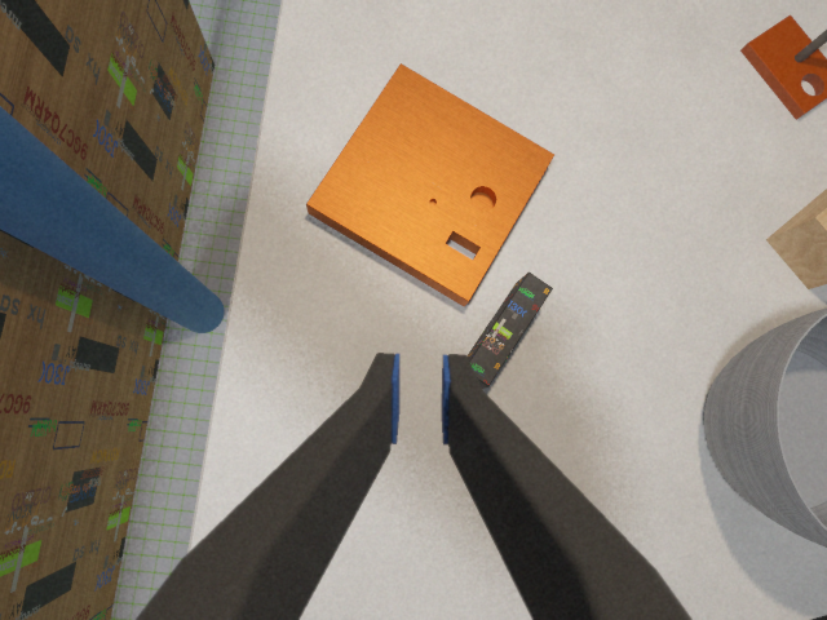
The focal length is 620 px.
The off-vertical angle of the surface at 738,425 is 5°.
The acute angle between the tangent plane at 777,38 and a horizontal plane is 0°.
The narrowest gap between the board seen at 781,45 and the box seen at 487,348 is 25.0 centimeters.
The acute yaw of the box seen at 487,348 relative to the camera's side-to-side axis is 55°.
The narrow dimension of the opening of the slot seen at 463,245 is 1.1 centimeters.
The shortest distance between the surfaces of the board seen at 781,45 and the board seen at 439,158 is 18.5 centimeters.
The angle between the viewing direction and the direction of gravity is 11°.
